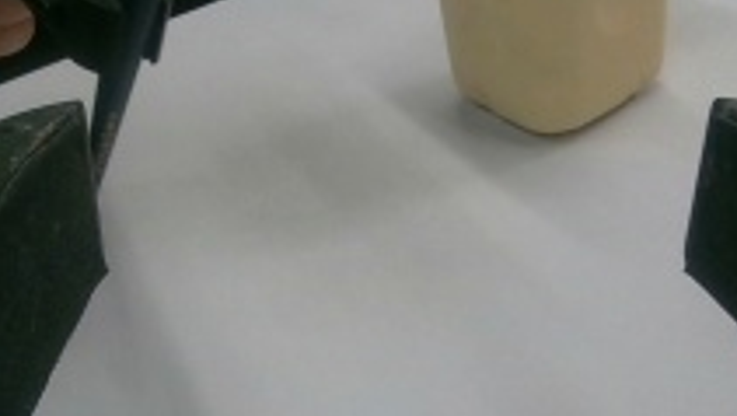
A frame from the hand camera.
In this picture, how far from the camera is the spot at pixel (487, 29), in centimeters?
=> Roughly 33.9 centimeters.
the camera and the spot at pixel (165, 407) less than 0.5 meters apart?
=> Yes.
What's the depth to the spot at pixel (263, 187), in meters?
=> Looks like 0.373 meters.
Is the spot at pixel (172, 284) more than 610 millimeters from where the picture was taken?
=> No.
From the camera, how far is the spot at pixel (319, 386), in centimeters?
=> Depth: 27.1 centimeters.
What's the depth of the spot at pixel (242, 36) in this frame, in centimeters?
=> Somewhere near 51.8 centimeters.
